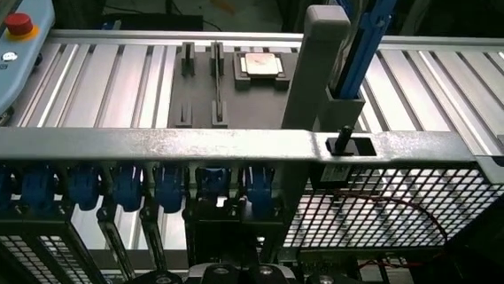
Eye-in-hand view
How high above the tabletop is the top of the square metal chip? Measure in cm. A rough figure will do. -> 2
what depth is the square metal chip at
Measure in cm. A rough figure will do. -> 43
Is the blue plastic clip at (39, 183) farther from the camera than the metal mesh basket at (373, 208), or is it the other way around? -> metal mesh basket
